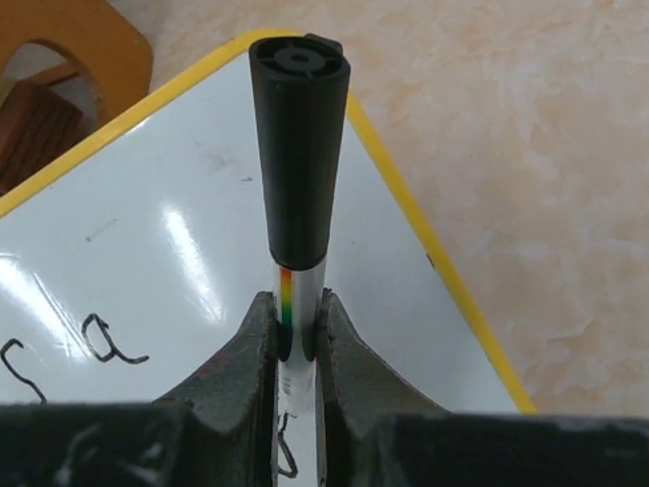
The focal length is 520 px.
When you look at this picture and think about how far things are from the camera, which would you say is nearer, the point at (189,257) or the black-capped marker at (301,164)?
the black-capped marker at (301,164)
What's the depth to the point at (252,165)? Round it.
0.18 m
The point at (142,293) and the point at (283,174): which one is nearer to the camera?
the point at (283,174)
